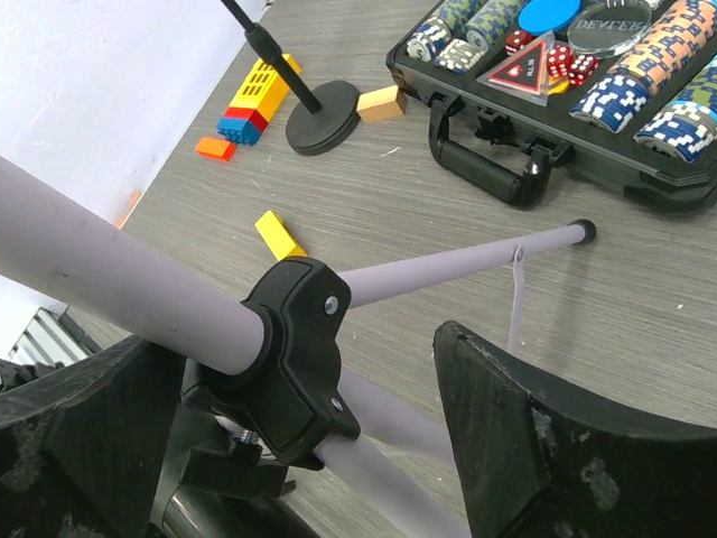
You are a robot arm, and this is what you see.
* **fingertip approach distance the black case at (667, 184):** 16.0 centimeters.
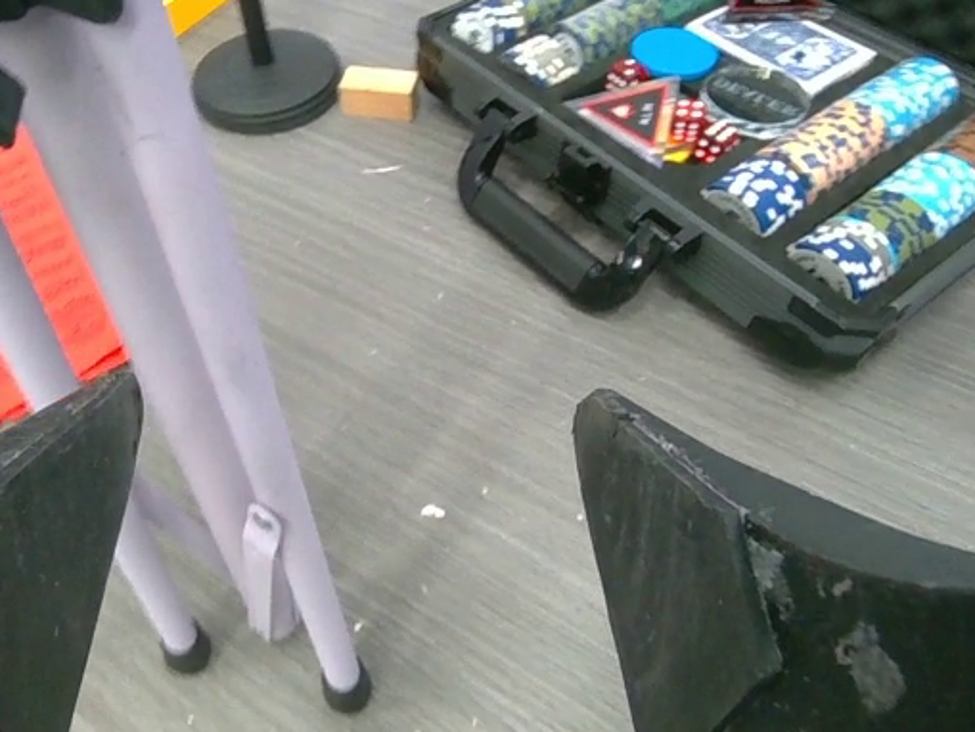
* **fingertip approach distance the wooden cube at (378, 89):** 38.7 centimeters.
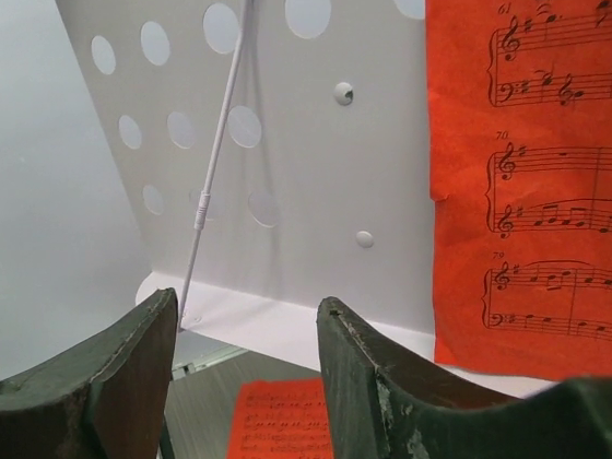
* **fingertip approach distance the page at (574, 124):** 3.8 centimeters.
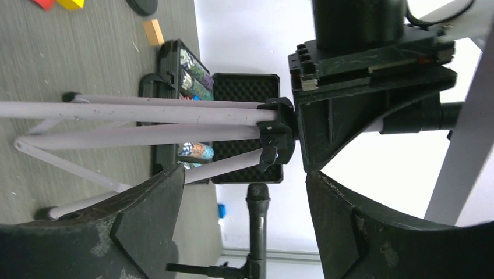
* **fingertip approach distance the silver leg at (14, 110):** 6.9 centimeters.
